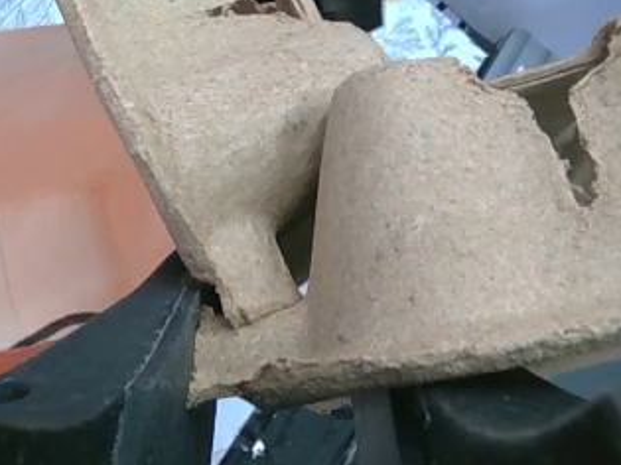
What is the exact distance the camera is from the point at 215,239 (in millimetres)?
114

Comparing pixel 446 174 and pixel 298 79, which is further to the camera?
pixel 298 79

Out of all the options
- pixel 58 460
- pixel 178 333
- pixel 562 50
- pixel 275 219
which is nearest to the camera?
pixel 58 460

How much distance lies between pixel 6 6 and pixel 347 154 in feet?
1.751

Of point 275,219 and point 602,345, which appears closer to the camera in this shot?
point 602,345

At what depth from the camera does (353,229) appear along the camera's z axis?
10.0cm

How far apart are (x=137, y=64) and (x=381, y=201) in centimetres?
4.9

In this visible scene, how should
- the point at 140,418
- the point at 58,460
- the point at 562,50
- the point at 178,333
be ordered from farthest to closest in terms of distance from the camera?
the point at 562,50
the point at 178,333
the point at 140,418
the point at 58,460

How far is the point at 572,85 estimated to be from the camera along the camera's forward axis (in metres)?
0.105

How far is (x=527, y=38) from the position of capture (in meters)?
0.805

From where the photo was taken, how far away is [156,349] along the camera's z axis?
90 mm

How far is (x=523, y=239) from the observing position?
9.2 centimetres

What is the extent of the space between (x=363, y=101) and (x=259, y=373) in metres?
0.040

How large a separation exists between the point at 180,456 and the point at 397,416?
32 millimetres

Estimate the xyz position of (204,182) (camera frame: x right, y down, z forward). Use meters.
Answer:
(-0.016, -0.008, 0.115)

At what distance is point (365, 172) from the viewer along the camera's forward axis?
10.3 centimetres

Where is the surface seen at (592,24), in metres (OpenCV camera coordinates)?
(0.284, -0.210, 0.767)

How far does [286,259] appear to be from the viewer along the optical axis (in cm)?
12.5

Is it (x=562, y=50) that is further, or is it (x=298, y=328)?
(x=562, y=50)

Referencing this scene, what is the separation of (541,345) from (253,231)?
50 millimetres

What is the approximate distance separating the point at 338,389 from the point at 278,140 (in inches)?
1.63

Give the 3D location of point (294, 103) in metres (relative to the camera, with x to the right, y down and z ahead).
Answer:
(-0.003, -0.021, 0.122)

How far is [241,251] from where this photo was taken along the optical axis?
0.116 metres
